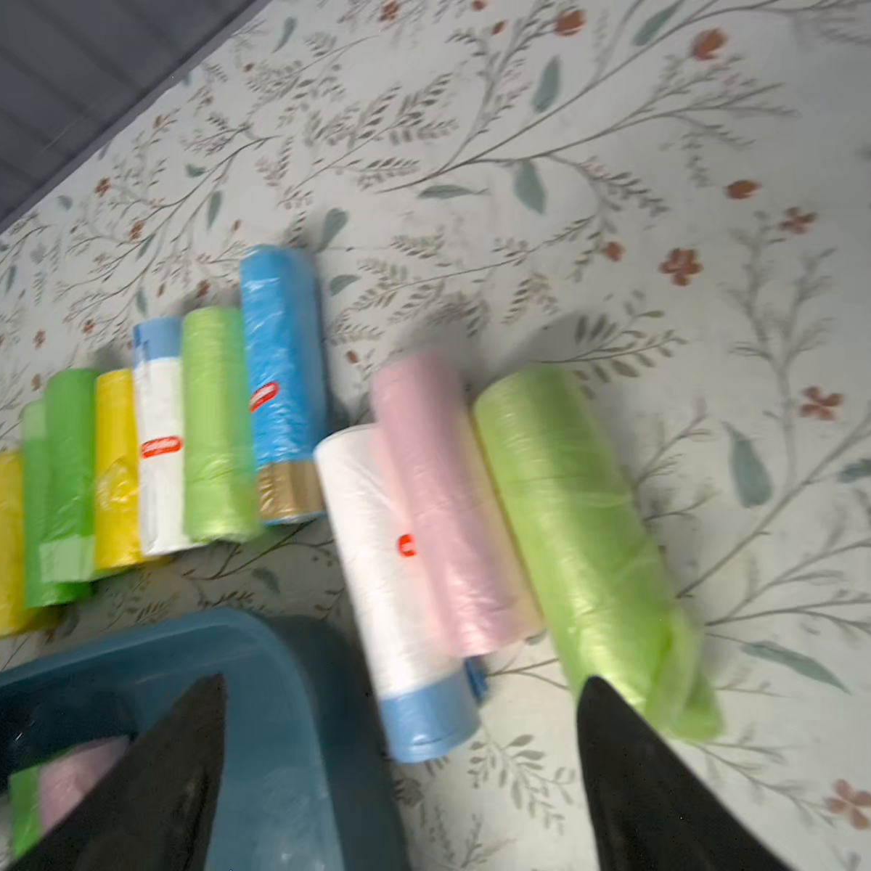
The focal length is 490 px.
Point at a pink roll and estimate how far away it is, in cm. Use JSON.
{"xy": [480, 591], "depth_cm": 20.0}
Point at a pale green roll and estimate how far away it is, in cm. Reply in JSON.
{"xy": [70, 397], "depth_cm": 36.3}
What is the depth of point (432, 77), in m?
0.31
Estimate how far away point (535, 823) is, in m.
0.22
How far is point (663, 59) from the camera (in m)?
0.25
